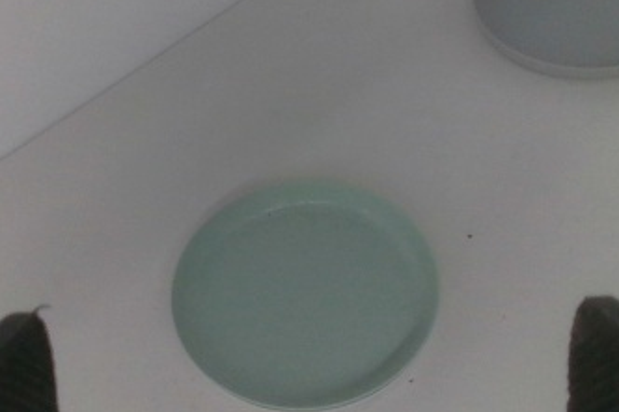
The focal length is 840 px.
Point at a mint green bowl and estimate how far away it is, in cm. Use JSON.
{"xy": [306, 293], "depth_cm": 60.2}
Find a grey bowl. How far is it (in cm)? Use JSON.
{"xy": [582, 6], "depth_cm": 74.3}
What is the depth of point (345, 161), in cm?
68.7
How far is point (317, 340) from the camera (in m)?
0.577
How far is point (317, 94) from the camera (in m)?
0.744
